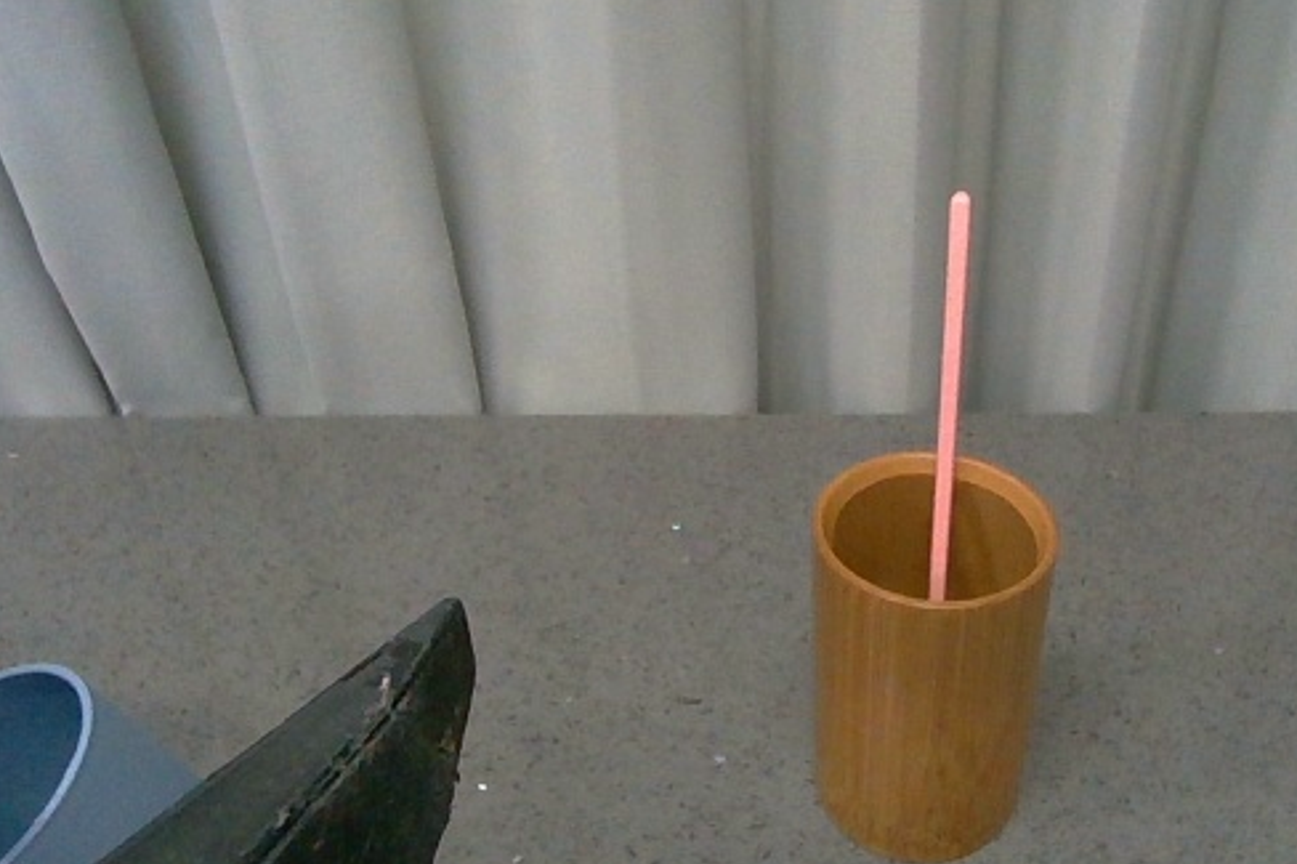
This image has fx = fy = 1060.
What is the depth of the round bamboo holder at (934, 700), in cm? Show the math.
True span ≈ 7.6 cm
Edges: (814, 657), (1040, 657)
Apparent span = 1040 - 814 = 226 px
Depth = focal length * true span / apparent span = 1060 * 7.6 / 226 = 35.6 cm
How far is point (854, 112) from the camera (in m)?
0.57
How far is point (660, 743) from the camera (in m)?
0.43
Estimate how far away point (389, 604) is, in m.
0.51
